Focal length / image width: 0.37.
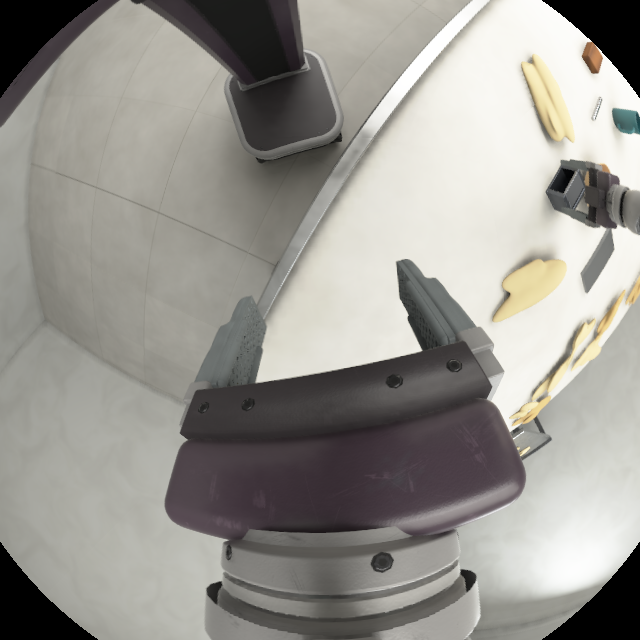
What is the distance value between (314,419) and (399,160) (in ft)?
1.258

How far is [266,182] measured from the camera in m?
0.977

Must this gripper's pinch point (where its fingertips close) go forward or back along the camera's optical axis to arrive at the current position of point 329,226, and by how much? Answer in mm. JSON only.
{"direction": "forward", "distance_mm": 210}

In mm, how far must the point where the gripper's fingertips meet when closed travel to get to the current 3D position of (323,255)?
258

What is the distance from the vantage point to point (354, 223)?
359 millimetres

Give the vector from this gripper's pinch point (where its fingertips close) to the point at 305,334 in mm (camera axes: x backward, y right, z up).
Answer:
(-343, -35, -47)

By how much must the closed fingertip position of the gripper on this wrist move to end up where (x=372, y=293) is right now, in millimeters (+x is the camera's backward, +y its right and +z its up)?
(-286, 96, 35)

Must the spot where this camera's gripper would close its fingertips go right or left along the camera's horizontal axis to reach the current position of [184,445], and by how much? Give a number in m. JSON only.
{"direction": "left", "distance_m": 0.046}

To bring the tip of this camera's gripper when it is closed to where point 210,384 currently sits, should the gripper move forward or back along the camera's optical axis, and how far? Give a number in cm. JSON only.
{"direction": "back", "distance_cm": 6.1}

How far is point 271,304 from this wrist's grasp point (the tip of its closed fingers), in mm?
285

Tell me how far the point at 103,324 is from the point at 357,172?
2322 millimetres

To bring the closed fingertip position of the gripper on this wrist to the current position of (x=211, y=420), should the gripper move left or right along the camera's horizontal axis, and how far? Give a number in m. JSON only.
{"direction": "left", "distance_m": 0.038}

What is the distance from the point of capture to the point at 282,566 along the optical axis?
0.078 ft

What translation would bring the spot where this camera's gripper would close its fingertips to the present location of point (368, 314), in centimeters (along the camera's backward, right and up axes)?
(-31.5, 9.4, -0.5)

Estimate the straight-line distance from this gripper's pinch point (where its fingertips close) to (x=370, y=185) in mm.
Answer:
268

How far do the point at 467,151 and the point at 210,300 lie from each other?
4.769 feet

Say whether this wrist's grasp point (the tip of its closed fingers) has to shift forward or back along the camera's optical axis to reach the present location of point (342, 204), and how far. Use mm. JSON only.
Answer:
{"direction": "forward", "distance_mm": 187}

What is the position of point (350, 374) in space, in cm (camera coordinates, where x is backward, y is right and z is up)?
(-6.6, 0.9, -1.6)

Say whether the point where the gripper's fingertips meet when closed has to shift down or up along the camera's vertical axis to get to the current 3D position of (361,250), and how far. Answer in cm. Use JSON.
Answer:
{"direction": "up", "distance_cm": 10.4}

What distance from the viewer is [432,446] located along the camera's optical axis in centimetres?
4.1
